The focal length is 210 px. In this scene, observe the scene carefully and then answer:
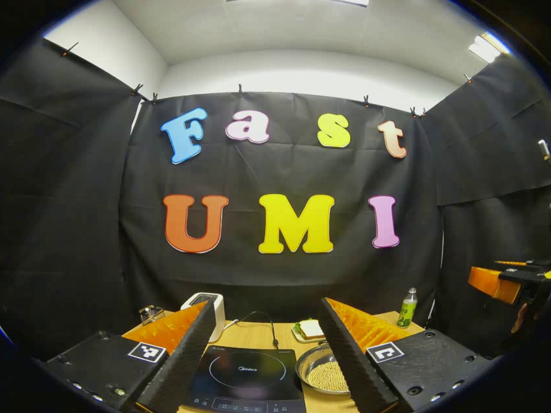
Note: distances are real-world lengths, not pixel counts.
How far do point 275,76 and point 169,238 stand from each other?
155.4 centimetres

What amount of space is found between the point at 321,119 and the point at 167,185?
89.3 centimetres

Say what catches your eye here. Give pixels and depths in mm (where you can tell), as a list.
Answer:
- flat black induction cooktop (246, 382)
- shallow round steel pot (322, 376)
- small plate (299, 336): 613 mm
- pale wooden table (255, 334): 641 mm

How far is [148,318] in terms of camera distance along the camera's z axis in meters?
0.523

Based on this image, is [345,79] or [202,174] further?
[345,79]

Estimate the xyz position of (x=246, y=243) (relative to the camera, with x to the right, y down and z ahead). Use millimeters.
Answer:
(-129, 184, 896)

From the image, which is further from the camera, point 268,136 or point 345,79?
point 345,79

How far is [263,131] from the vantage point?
3.300ft

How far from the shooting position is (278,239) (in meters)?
0.907

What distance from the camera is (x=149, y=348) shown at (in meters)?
0.062

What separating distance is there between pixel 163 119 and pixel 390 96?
5.085ft

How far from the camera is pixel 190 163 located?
95.2 cm

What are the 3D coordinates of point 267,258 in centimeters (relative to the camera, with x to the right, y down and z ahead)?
(-3.7, 25.7, 88.4)

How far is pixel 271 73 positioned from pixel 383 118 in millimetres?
1031

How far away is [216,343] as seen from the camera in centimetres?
53.8

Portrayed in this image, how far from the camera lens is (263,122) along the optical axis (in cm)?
101.6

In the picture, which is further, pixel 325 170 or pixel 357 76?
pixel 357 76

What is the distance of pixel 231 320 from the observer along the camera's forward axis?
0.802 meters
